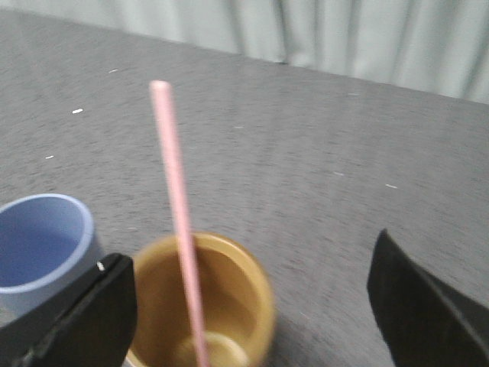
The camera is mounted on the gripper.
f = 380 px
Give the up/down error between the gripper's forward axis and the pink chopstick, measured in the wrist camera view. Up: 4.2 cm
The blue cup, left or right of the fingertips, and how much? Left: 15.5 cm
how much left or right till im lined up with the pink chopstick Left: 4.7 cm
